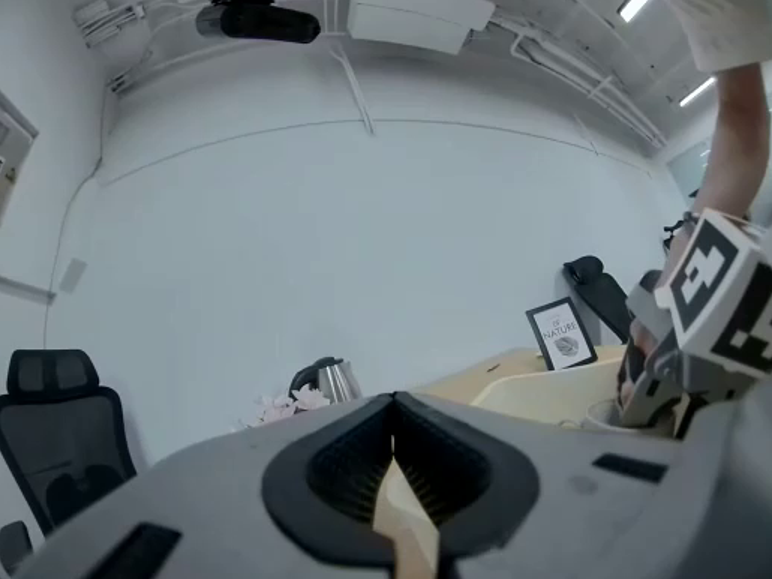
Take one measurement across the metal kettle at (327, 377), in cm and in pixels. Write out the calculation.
Real size ≈ 15.6 cm
Edge pixels: (300, 370), (358, 387)
Size in pixels = √((358 − 300)² + (387 − 370)²) = 60 px
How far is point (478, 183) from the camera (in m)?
1.106
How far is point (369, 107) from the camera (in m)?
1.091
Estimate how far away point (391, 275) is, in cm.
90.1
